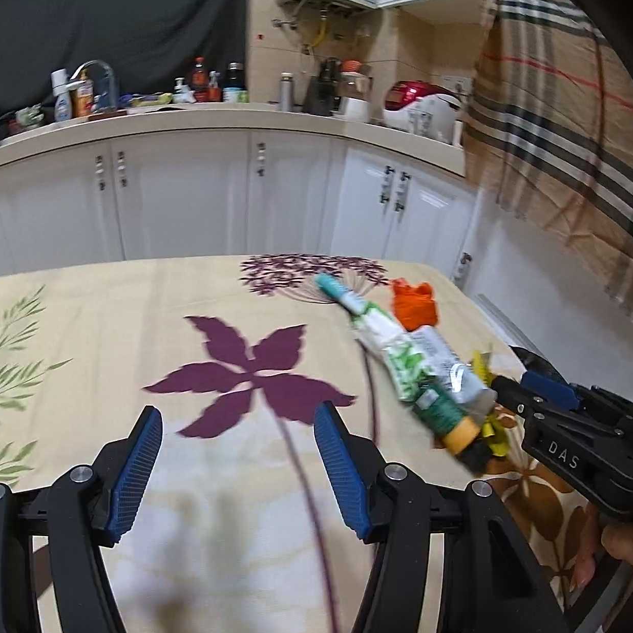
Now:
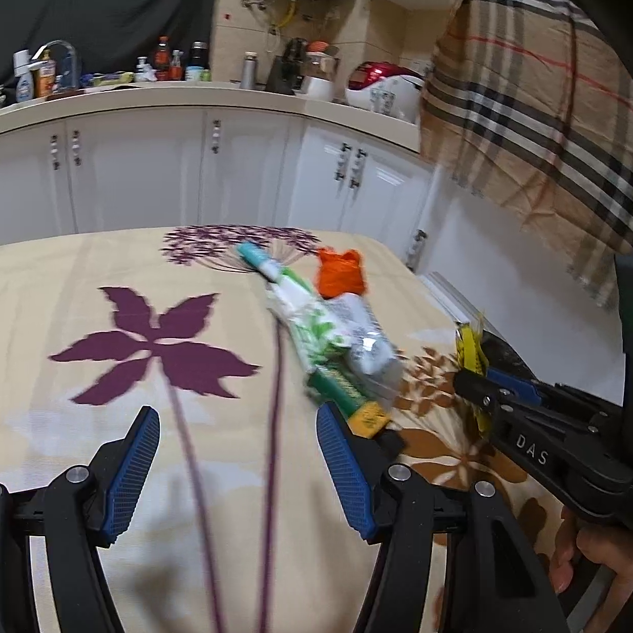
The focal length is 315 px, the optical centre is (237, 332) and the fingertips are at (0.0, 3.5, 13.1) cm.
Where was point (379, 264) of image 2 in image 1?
[442, 293]
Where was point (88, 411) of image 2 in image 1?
[198, 444]
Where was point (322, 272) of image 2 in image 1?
[397, 304]
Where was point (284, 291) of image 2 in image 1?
[375, 323]
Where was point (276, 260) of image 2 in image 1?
[354, 292]
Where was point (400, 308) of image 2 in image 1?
[467, 337]
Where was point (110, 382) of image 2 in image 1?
[216, 414]
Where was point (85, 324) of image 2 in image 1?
[176, 354]
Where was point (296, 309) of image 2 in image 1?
[387, 340]
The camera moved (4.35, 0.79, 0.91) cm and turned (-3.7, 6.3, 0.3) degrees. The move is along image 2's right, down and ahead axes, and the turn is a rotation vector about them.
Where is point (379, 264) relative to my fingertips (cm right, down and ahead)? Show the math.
In image 1: (442, 293)
Lens distortion: too large to triangulate
Depth by eye ≈ 31.3 cm
Right of the camera ≈ 15.5 cm
Down from the camera ≈ -7.5 cm
Offset = (right, down, depth) − fingertips = (15.5, -7.5, 31.3) − (0.0, 3.5, 13.1) = (15.5, -11.0, 18.2) cm
Would the fingertips close on that exact spot? no
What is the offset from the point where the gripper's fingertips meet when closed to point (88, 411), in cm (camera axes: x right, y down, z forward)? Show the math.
In image 1: (198, 444)
Lens distortion: too large to triangulate
Depth by eye ≈ 16.1 cm
Right of the camera ≈ -8.5 cm
Down from the camera ≈ 4.5 cm
Offset = (right, down, depth) − fingertips = (-8.5, 4.5, 16.1) − (0.0, 3.5, 13.1) = (-8.5, 1.0, 3.0) cm
Would the fingertips close on that exact spot? no
